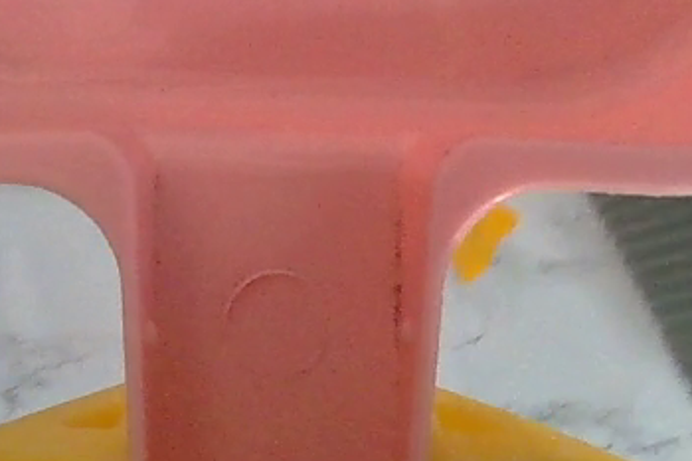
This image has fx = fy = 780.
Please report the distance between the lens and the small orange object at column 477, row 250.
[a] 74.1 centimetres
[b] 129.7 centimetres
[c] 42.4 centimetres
c
